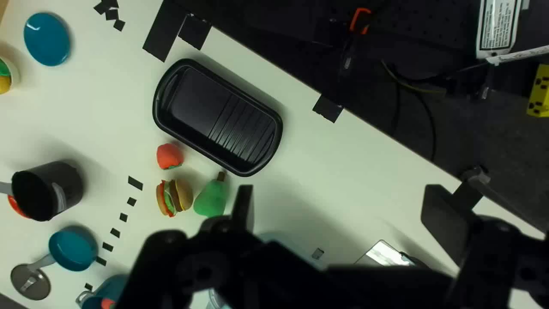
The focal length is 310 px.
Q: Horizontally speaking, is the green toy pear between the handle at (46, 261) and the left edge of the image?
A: no
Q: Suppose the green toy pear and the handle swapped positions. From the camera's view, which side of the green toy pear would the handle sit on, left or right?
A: right
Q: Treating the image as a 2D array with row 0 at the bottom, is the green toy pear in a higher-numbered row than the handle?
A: yes
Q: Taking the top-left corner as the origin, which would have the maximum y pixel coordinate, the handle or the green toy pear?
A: the handle
